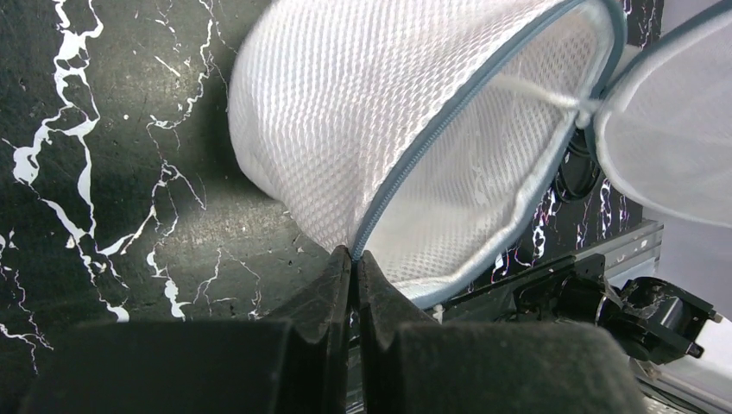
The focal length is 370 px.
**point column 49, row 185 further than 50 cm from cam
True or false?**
False

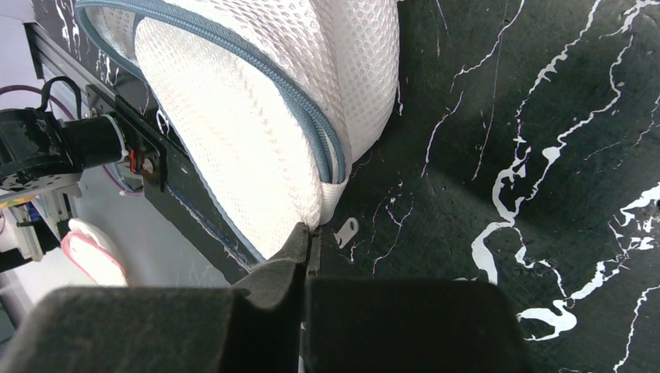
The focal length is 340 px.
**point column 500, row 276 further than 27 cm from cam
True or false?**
False

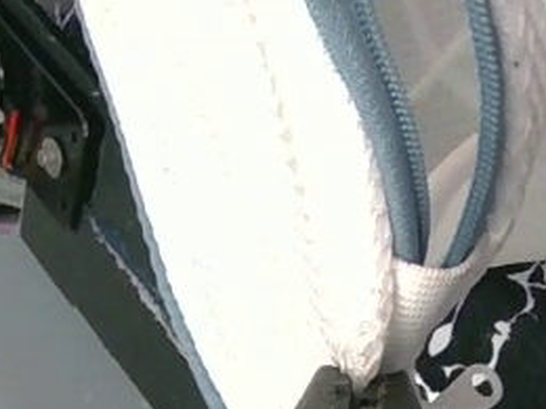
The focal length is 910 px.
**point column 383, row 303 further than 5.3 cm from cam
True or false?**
True

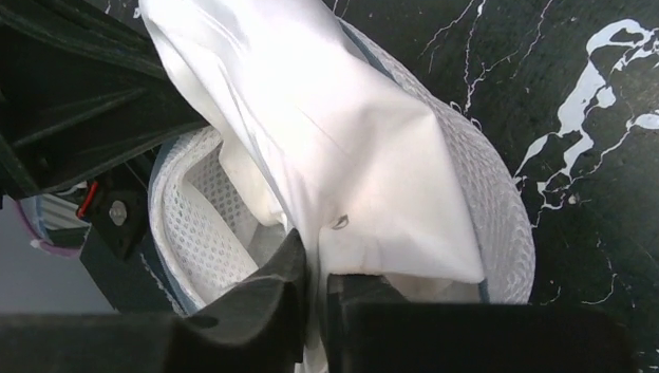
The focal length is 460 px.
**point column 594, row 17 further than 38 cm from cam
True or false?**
False

